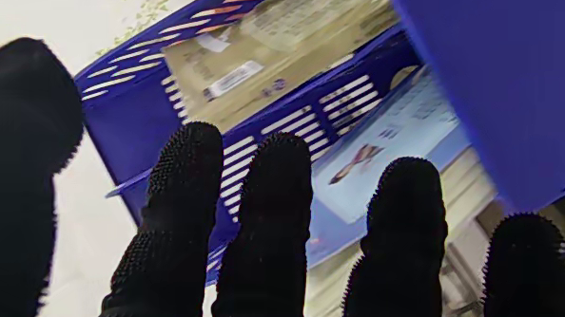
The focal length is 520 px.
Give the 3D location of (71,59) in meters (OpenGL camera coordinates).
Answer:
(-0.293, 0.138, -0.693)

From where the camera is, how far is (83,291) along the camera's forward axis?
23.22 inches

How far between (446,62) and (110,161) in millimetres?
323

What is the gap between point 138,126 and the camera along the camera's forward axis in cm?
43.2

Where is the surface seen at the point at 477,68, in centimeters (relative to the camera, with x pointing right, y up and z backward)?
(6.6, 3.1, -18.1)

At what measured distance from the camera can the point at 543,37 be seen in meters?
0.183

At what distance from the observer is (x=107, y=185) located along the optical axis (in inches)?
24.54

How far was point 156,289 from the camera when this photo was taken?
107mm

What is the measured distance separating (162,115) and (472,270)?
1.082ft

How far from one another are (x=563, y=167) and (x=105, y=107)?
0.349m

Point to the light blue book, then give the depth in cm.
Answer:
(398, 138), 24.9 cm

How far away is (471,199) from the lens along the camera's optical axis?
19.1 cm

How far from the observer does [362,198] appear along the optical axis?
23.0cm

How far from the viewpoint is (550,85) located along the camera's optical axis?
0.601ft
